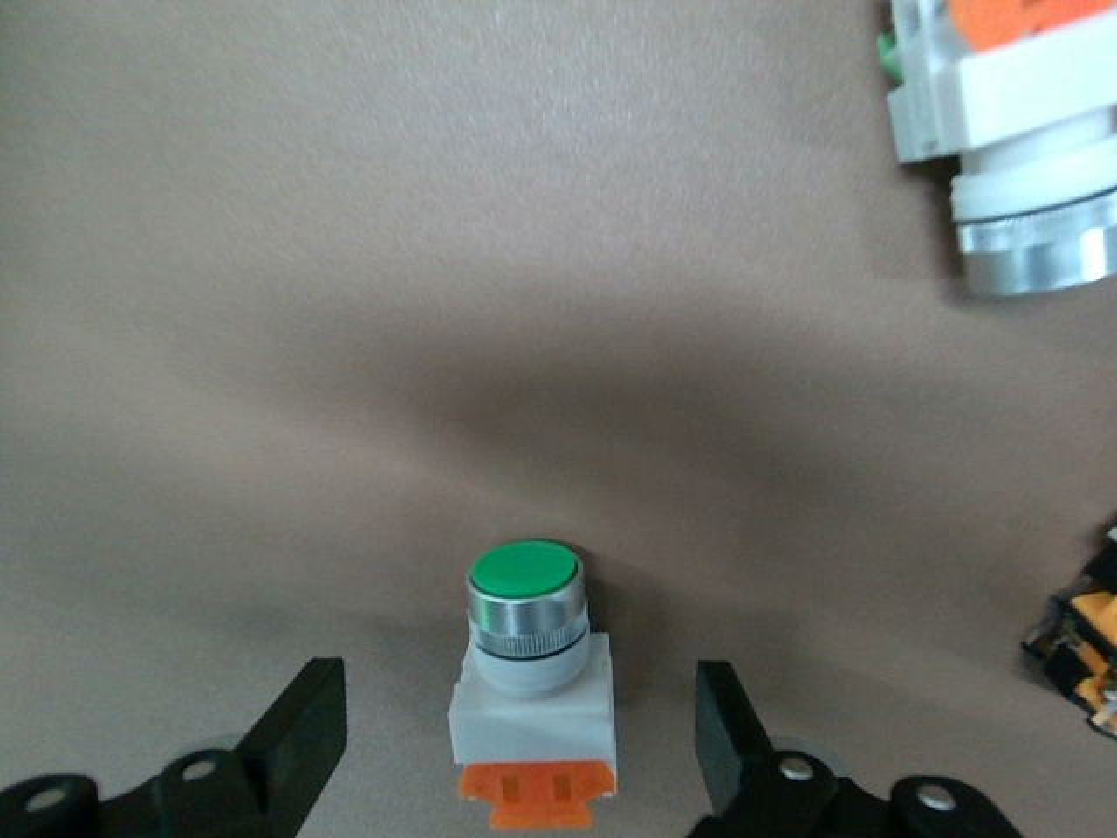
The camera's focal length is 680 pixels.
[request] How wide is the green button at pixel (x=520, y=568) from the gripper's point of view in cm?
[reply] 2.4
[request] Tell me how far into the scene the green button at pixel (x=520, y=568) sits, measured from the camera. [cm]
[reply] 15.4
